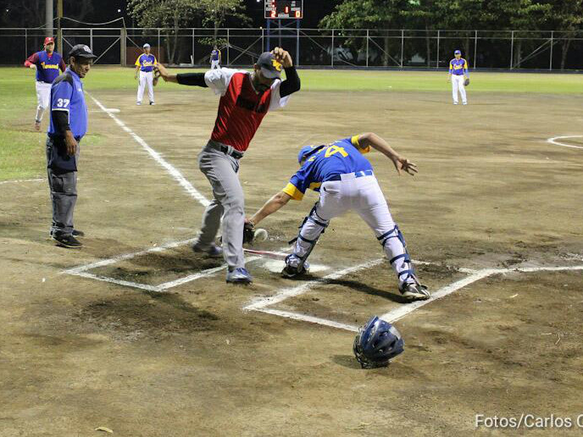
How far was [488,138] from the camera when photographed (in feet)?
74.4

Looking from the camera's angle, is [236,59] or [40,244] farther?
[236,59]

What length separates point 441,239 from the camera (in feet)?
35.5

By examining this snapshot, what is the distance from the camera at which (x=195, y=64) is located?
74.0 meters

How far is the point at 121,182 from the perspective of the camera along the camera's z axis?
1473 cm

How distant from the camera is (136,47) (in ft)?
249

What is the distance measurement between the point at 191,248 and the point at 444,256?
2851 millimetres

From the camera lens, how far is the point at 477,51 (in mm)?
71027

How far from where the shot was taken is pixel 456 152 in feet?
64.3

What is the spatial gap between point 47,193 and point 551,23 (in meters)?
62.8

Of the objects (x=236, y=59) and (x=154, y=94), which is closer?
(x=154, y=94)

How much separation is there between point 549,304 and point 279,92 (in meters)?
3.30

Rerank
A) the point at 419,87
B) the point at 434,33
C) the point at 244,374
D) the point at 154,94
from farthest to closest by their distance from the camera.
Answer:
the point at 434,33 → the point at 419,87 → the point at 154,94 → the point at 244,374

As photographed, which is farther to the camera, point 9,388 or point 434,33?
point 434,33

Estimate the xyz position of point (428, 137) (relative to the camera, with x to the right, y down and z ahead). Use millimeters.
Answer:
(3505, -2072, 22710)

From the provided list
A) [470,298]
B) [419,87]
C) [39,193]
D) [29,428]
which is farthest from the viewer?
[419,87]

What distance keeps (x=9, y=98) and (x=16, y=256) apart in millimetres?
26130

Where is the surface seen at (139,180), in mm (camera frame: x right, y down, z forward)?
(-2558, -634, 14928)

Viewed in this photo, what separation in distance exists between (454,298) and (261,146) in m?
12.2

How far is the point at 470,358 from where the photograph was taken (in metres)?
6.66

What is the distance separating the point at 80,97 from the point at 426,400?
6.21 metres

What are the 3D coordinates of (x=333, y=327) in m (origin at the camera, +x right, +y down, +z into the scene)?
(0.35, 0.91, 7.39)

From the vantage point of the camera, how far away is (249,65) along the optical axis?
2941 inches
